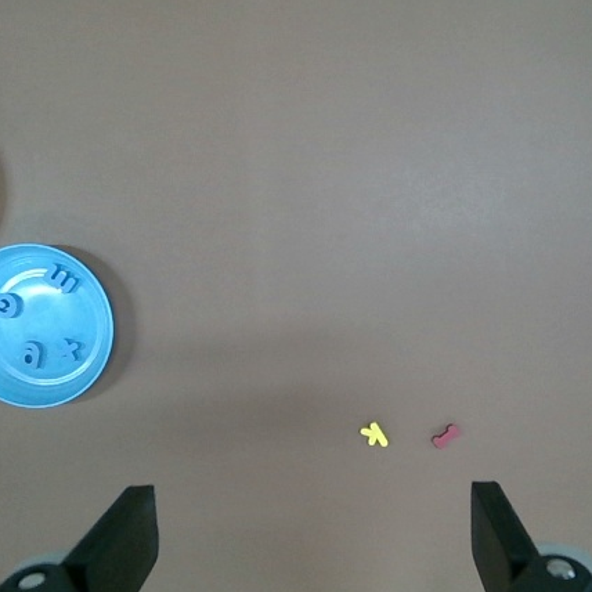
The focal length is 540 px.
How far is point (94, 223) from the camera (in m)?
0.648
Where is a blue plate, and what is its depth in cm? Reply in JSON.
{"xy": [31, 317], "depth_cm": 65.2}
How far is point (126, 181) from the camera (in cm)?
64.3
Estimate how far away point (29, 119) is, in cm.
63.9
